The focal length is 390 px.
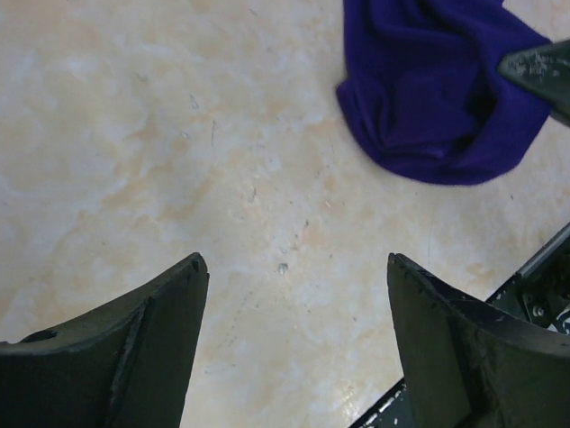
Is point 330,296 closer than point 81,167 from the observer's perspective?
No

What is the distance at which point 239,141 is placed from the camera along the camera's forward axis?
30.3 centimetres

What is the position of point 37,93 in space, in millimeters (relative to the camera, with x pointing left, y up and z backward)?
(153, 75, -243)

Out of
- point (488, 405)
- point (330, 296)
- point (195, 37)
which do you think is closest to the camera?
point (488, 405)

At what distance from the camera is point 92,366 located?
67 mm

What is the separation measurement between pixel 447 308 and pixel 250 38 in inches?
10.89

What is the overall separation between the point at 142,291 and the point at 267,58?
0.836 ft

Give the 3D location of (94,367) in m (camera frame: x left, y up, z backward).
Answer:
(0.033, -0.026, -0.067)

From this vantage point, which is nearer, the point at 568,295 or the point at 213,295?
the point at 213,295

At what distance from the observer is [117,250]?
0.26 m

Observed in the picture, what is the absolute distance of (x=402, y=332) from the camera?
0.13m

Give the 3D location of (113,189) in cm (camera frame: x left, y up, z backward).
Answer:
(11.5, 1.6, -26.3)

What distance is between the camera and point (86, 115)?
0.838 feet

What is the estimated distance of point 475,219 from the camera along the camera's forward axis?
1.410 ft

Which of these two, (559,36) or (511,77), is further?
(559,36)

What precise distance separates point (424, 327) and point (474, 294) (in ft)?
1.22

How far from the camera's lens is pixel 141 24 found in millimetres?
270

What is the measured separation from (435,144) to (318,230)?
132 millimetres

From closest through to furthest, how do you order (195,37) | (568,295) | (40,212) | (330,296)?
(40,212) < (195,37) < (330,296) < (568,295)

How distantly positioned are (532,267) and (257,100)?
402mm

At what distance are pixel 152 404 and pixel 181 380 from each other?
23mm

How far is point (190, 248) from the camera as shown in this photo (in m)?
0.29

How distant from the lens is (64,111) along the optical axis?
25.0 cm
